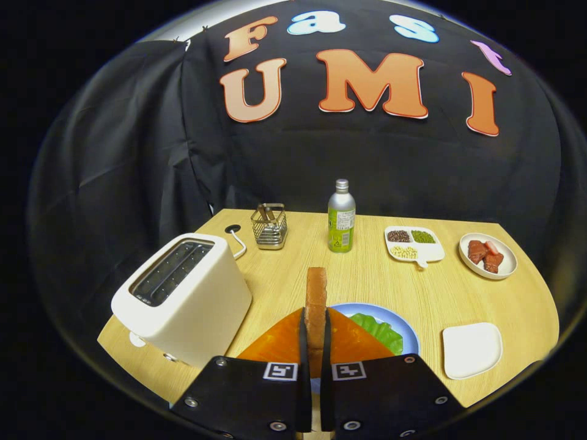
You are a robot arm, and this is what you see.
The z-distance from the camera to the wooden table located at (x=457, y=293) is 11.7 inches.
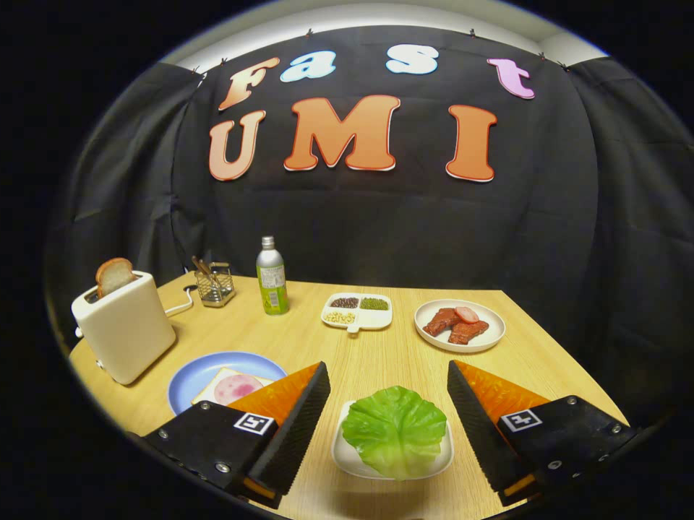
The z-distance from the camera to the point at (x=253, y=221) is 33.2 inches.
